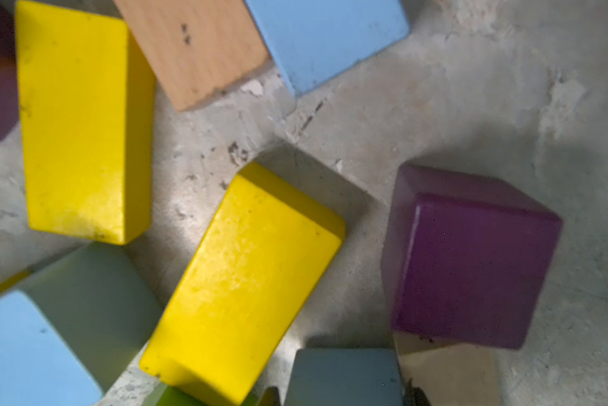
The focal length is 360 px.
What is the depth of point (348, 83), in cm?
9.2
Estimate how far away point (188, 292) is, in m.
0.092
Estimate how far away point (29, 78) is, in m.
0.081
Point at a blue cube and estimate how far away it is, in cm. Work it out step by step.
Pixel: (36, 354)
Edge pixels: (18, 284), (90, 404)
Apparent span = sqrt((90 - 18)^2 + (404 - 284)^2) = 140 px
Actual span ≈ 3.0 cm
Depth = focal length * actual span / apparent span = 360 * 3.0 / 140 = 7.7 cm
